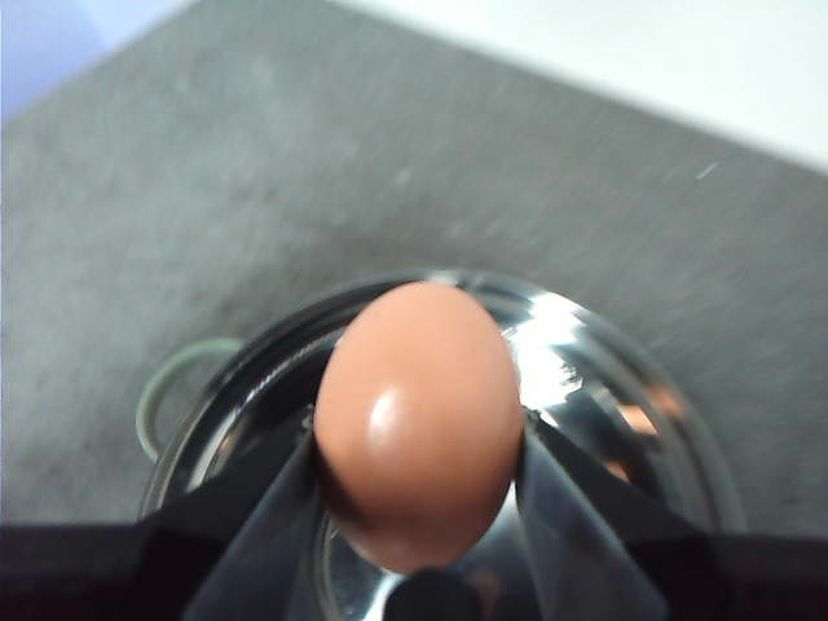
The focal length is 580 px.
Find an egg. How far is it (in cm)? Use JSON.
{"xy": [417, 421], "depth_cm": 10.1}
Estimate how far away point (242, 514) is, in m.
0.08
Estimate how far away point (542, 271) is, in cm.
44.2
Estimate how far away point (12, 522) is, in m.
0.39
